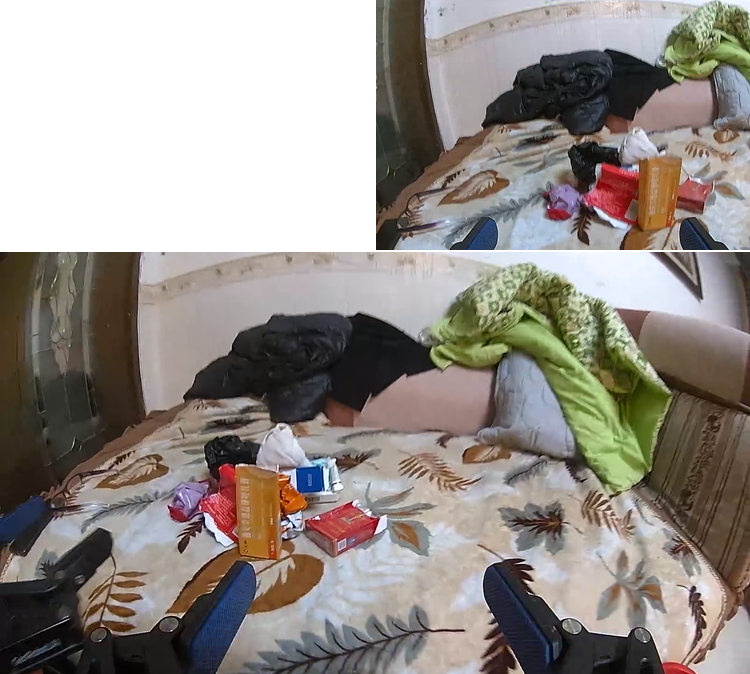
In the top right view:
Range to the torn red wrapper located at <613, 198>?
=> 321 millimeters
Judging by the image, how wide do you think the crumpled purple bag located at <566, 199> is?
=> 54 millimeters
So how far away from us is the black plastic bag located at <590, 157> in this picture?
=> 360 millimeters
